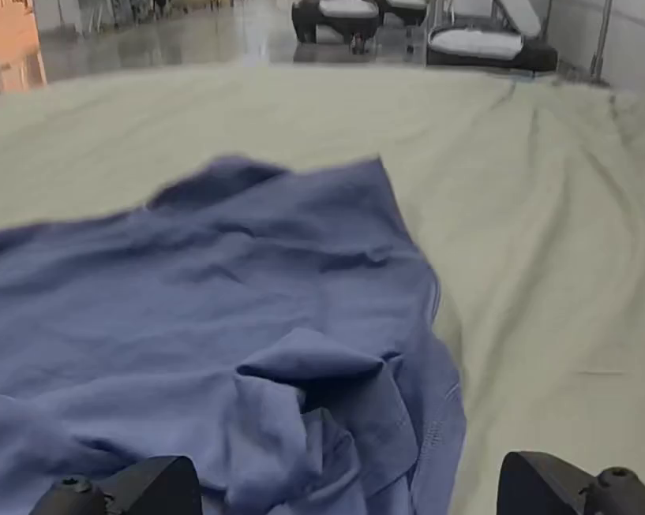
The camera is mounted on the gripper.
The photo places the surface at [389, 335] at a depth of 23cm.
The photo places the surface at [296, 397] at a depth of 19cm.
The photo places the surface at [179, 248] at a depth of 31cm.
